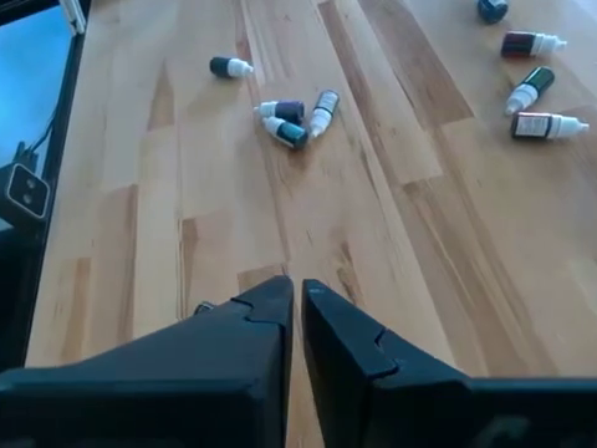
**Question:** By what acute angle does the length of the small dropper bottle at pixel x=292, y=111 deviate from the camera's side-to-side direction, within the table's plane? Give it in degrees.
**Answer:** 18°

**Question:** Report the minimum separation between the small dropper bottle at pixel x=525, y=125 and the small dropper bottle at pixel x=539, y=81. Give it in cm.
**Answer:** 1.3 cm

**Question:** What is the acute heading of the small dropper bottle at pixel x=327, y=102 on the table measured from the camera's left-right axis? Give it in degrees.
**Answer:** 64°

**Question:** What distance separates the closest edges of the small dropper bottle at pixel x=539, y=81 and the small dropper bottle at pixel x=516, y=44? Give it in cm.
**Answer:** 3.1 cm

